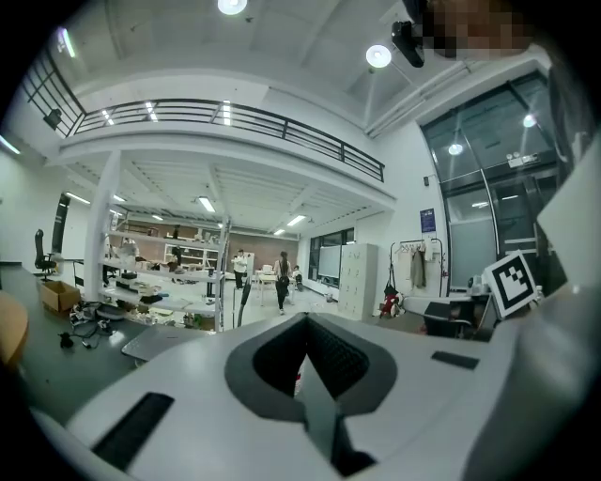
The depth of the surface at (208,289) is 3.5 m.
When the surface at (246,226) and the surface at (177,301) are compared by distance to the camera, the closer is the surface at (177,301).
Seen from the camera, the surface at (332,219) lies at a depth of 5.0 m.
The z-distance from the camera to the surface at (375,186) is 2.6 m.
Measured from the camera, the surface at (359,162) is 2.8 m away.
